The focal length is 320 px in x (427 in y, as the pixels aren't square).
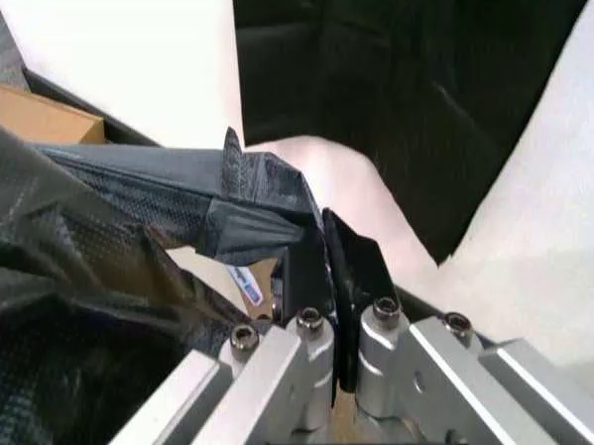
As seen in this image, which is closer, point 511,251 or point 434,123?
point 434,123

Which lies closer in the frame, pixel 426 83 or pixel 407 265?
pixel 426 83

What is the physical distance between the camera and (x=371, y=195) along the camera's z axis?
1.500 ft

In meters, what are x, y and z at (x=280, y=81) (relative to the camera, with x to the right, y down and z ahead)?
(-0.020, -0.123, 0.376)

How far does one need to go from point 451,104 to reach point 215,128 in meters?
0.372

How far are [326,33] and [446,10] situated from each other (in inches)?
4.83

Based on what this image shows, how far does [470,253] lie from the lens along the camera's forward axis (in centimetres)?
43.2

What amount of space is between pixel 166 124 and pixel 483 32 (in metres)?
0.525

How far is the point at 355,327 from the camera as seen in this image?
95 millimetres

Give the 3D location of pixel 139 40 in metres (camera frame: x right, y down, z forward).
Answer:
(-0.254, -0.220, 0.511)

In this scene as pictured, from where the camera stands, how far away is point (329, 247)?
122 millimetres

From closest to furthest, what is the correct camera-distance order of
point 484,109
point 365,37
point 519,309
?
point 484,109, point 365,37, point 519,309

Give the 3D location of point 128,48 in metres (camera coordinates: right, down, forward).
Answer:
(-0.284, -0.220, 0.533)

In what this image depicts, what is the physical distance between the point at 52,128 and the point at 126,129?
0.132 metres

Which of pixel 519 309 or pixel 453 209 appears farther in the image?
pixel 519 309

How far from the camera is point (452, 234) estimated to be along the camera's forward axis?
326 millimetres

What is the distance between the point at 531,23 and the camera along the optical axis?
0.700 ft

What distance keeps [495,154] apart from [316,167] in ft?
0.824

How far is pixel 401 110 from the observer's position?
340 mm

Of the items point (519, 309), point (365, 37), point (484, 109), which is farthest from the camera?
point (519, 309)

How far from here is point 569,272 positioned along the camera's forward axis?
0.380 meters

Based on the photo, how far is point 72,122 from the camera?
630mm

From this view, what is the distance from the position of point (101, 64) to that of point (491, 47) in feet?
2.078
